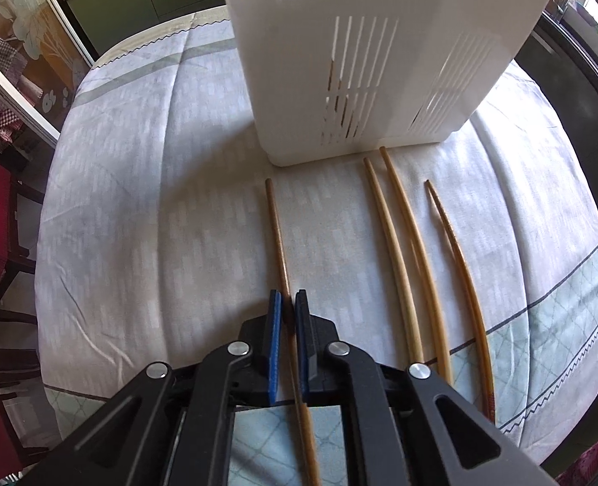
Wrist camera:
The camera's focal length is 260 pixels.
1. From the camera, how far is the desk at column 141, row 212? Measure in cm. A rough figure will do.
14
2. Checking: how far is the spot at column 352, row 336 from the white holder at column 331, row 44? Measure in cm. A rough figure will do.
13
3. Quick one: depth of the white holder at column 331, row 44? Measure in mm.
68
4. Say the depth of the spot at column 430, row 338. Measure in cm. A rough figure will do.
12
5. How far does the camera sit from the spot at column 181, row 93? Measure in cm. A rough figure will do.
17
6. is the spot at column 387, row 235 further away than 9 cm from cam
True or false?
true
